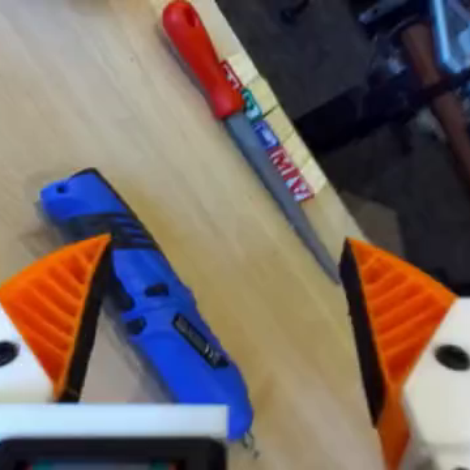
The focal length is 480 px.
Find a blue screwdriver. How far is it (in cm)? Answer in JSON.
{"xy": [145, 307], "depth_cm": 29.2}
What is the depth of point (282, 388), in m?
0.397
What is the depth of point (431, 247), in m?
2.702
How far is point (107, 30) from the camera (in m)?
0.380
